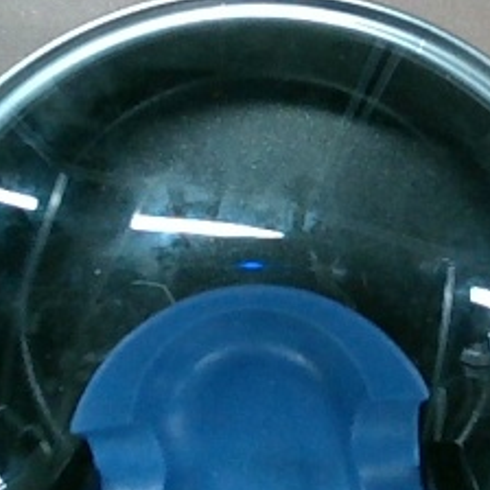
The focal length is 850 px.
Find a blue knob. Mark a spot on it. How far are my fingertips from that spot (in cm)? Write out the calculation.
Where the fingertips would meet: at (268, 481), depth ≈ 16.4 cm
Blue knob: at (252, 469), depth ≈ 14.0 cm
Ahead = object depth - fingertip depth = 14.0 - 16.4 = -2.4 cm
Right of the fingertips ≈ -0.1 cm
Down from the fingertips ≈ -1.1 cm
Total distance = sqrt(ahead^2 + right^2 + down^2) = sqrt((-2.4)^2 + (-0.1)^2 + (-1.1)^2) = 2.6 cm
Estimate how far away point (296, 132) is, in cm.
20.6
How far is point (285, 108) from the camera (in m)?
0.205
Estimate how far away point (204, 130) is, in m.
0.205
